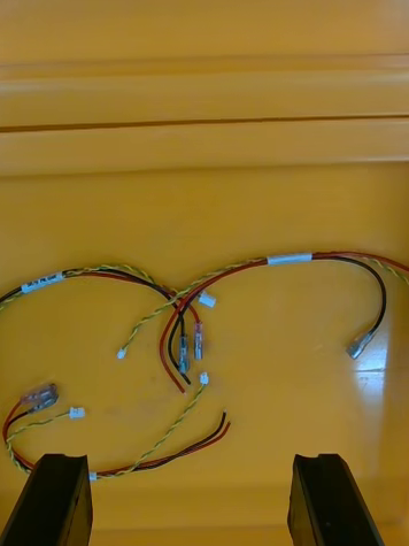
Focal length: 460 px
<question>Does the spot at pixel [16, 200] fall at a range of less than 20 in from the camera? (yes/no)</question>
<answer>Yes.</answer>
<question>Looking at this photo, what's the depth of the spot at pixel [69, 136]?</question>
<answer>14.9 cm.</answer>
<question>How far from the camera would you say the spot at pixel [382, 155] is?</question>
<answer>15.8 cm.</answer>
